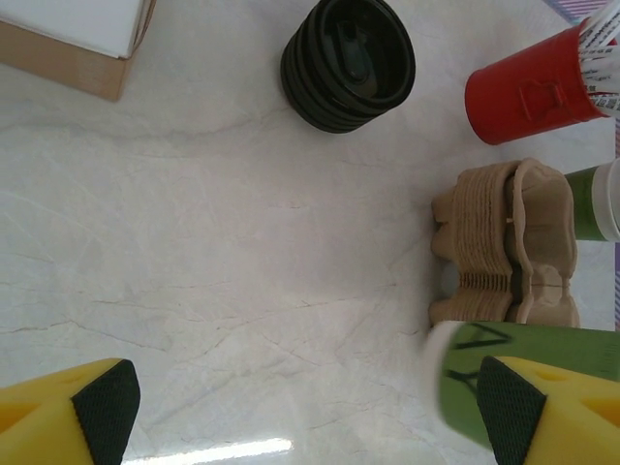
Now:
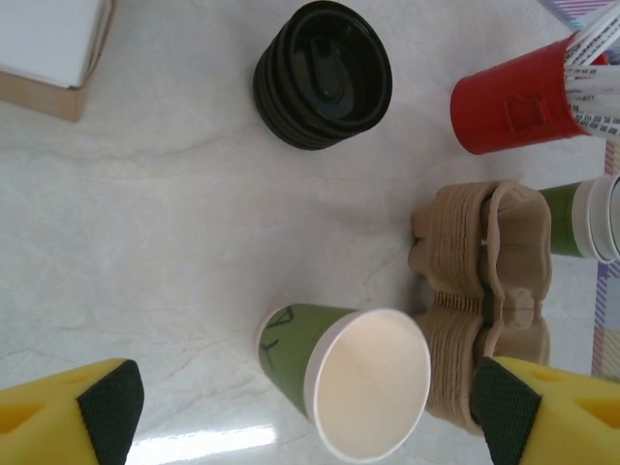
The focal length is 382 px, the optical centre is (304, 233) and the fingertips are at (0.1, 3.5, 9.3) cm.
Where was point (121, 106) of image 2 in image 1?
[158, 87]
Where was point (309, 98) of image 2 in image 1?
[339, 76]
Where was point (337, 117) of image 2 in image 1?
[366, 95]
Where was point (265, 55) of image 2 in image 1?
[294, 40]
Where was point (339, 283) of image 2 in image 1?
[365, 267]
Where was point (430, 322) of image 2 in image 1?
[457, 303]
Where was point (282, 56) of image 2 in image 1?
[313, 35]
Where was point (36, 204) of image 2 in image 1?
[78, 179]
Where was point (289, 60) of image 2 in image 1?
[320, 38]
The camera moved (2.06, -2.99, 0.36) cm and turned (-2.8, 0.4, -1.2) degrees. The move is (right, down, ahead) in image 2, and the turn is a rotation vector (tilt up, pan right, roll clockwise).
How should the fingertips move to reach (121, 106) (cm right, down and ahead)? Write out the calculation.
Match in image 1: (158, 87)
Lens distortion: small
With the camera's turn undone = (158, 87) rotated by (2.8, -0.4, 1.2) degrees = (155, 62)
Disparity in y = 62 - 106 = -44 px
Pixels from centre = 62 - 233 = -171 px
Depth = (focal length * move down - pixels from centre * move ahead) / disparity = (382 * (-2.99) - (-171) * 0.36) / (-44) = (-1142.18 - (-61.56)) / (-44) = -1080.62 / (-44) = 24.6 cm
Right of the camera ≈ -11.9 cm
Down from the camera ≈ -8.3 cm
Offset = (right, down, depth) - fingertips = (-11.9, -8.3, 24.6) - (0.1, 3.5, 9.3) = (-12.0, -11.8, 15.3) cm
Would the fingertips close on that exact spot? no
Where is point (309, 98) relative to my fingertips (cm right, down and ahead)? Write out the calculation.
Match in image 1: (339, 76)
Lens distortion: small
With the camera's turn undone = (339, 76) rotated by (2.8, -0.4, 1.2) degrees = (341, 55)
Disparity in y = 55 - 98 = -43 px
Pixels from centre = 55 - 233 = -178 px
Depth = (focal length * move down - pixels from centre * move ahead) / disparity = (382 * (-2.99) - (-178) * 0.36) / (-43) = (-1142.18 - (-64.08)) / (-43) = -1078.1 / (-43) = 25.1 cm
Right of the camera = (x - centre x) * depth / focal length = (309 - 304) * 25.1 / 382 = 0.3 cm
Down from the camera = (y - centre y) * depth / focal length = (98 - 233) * 25.1 / 382 = -8.9 cm
Offset = (right, down, depth) - fingertips = (0.3, -8.9, 25.1) - (0.1, 3.5, 9.3) = (0.2, -12.4, 15.8) cm
Would the fingertips close on that exact spot? no
